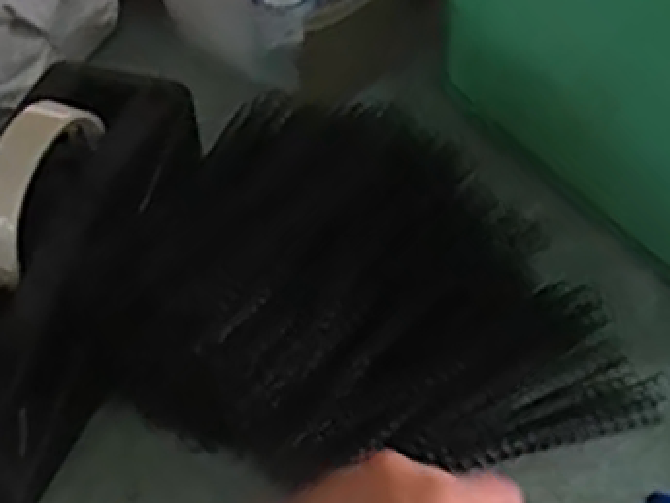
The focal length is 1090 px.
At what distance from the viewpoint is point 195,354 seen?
42.1cm

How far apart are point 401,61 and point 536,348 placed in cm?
23.3

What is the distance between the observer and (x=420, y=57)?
0.660 m

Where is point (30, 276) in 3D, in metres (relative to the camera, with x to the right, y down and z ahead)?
(-0.128, 0.011, 0.453)

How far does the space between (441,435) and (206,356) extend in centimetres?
10.9

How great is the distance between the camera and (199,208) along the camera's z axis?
0.476 meters

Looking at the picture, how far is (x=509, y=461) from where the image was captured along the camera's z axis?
0.462 m

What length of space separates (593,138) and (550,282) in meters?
0.086

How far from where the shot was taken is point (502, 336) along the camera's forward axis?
0.492 meters

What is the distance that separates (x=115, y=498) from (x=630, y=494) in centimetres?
21.6

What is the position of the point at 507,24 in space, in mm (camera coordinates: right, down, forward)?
(85, -113, 559)

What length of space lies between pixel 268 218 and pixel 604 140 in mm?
184

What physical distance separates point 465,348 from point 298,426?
9.0 centimetres

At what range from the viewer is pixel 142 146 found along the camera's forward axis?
19.64 inches

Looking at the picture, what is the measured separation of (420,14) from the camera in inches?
26.39

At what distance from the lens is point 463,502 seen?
0.361 metres

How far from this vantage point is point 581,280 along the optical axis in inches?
20.63

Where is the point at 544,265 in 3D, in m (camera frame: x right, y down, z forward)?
(0.098, 0.007, 0.520)
